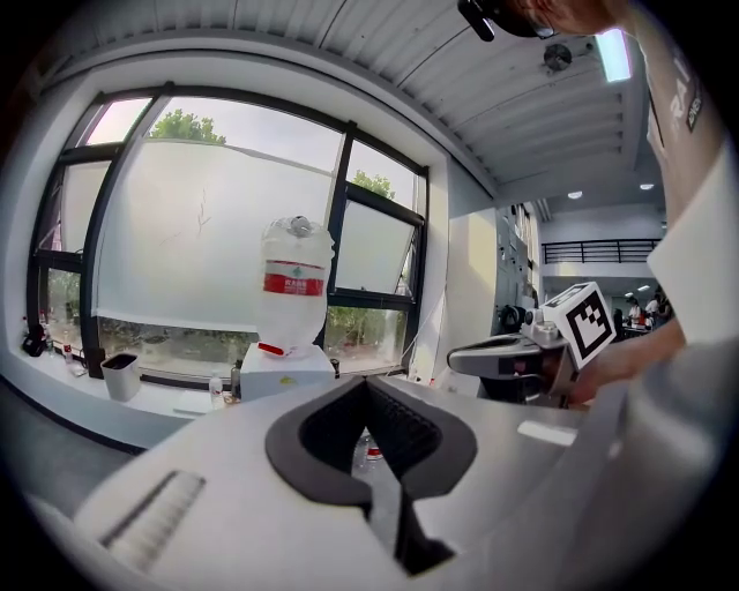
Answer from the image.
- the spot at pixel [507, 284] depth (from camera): 1.177 metres
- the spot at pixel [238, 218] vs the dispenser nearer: The dispenser
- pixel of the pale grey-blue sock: Not found
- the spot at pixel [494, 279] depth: 1.052 metres
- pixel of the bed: Not found
